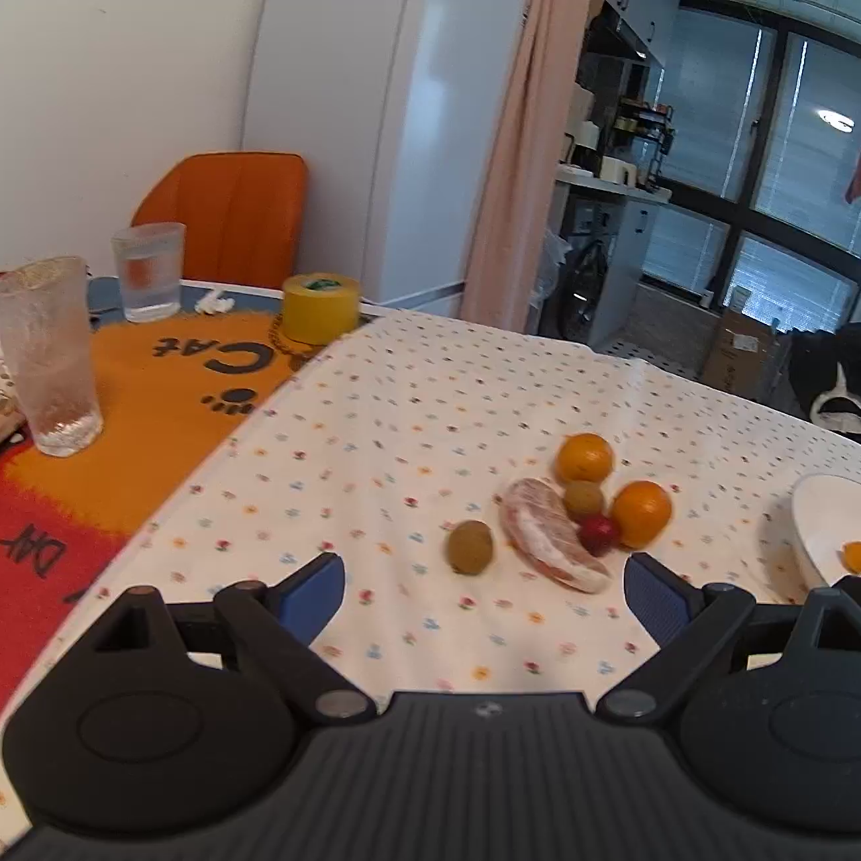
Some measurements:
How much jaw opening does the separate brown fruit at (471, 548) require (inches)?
Looks like 0.9 inches.
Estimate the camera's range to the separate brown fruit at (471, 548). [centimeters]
Somewhere near 24.6 centimeters.
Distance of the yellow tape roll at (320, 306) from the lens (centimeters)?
Depth: 43.0 centimeters.
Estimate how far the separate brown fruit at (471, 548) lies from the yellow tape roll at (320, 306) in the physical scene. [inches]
Close to 11.7 inches.
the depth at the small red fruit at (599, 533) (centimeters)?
27.4 centimeters, roughly.
